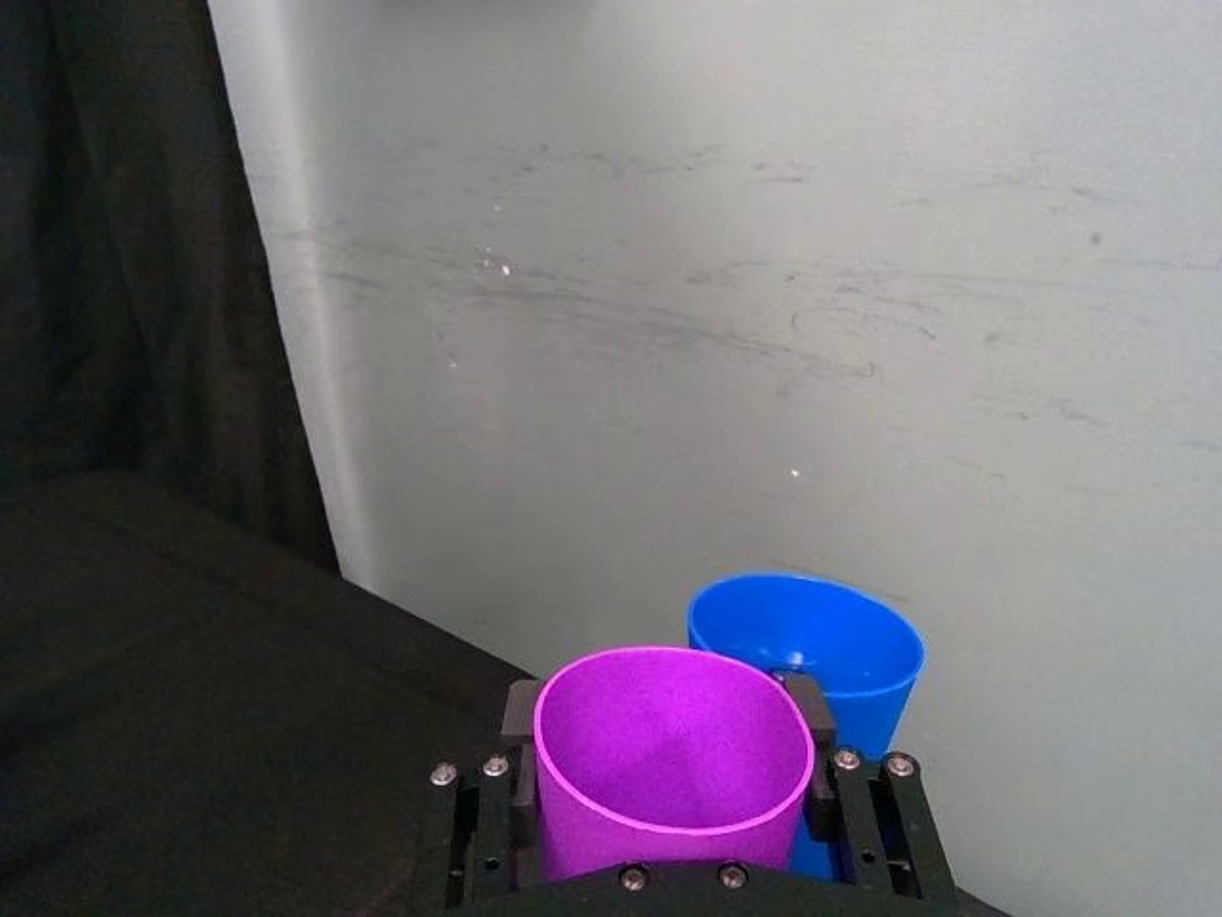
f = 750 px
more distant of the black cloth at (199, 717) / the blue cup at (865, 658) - The black cloth.
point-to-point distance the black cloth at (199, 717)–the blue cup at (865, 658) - 38.1 centimetres.
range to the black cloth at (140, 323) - 80.4 centimetres.
